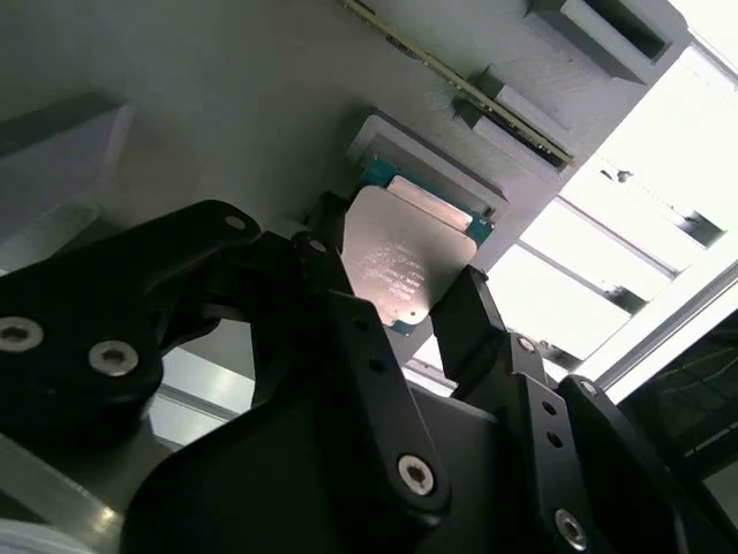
### How far does the camera sit from the cpu at (404, 260)?
14.4 centimeters

### which is deeper the surface at (75, 216) or the surface at (649, 351)
the surface at (649, 351)

### Is it the surface at (431, 486) or the surface at (580, 293) that's farther from the camera?
the surface at (580, 293)

